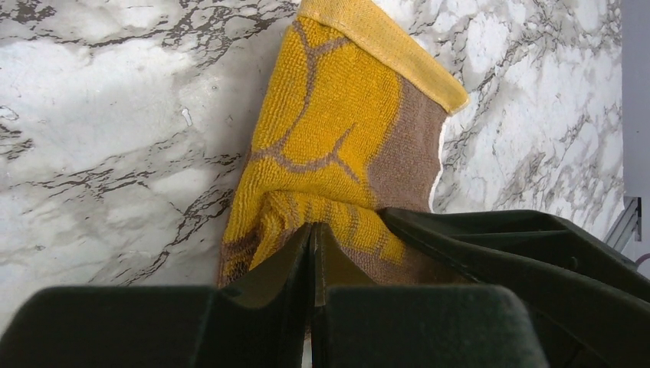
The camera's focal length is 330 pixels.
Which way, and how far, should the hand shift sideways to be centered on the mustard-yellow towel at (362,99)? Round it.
About 2 centimeters right.
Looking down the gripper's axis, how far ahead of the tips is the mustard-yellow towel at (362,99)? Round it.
Still 4 centimeters.
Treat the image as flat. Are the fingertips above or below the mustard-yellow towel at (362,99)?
The fingertips appear below the mustard-yellow towel at (362,99) in the image.
